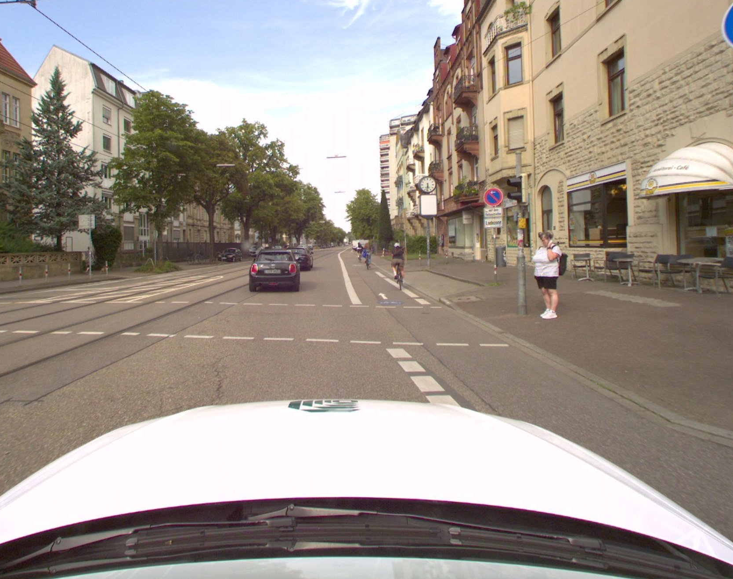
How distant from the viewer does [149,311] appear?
31.8 feet

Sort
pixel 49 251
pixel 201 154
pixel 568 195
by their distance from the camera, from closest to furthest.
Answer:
pixel 568 195, pixel 49 251, pixel 201 154

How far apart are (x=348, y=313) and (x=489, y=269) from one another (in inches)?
479

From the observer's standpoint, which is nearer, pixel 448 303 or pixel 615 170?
pixel 448 303

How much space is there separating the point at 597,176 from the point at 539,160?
15.6ft

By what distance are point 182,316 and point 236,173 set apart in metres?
31.1

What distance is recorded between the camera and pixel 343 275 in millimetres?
22032

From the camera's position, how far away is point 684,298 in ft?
32.4

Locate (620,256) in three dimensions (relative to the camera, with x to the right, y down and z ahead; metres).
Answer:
(7.37, -1.04, 13.55)

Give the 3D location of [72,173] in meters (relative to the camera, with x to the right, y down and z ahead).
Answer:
(-17.91, -6.87, 23.35)

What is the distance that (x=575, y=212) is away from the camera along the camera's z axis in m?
17.3

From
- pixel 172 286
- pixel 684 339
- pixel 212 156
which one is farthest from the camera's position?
pixel 212 156

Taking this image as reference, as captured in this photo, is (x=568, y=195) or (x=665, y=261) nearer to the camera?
(x=665, y=261)

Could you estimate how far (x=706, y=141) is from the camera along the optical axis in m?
10.6

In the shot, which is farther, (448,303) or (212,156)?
(212,156)

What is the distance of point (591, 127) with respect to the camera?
50.2 ft

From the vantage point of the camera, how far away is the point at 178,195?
31.4m

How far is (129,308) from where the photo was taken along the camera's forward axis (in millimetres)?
10159

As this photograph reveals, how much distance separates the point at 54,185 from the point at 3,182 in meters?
6.21

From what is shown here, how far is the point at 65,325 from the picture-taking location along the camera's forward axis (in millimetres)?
8028

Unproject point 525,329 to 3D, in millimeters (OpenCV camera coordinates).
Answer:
(2694, 640, 7928)

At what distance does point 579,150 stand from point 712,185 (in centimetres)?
683

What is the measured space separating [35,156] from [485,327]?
27.1 meters
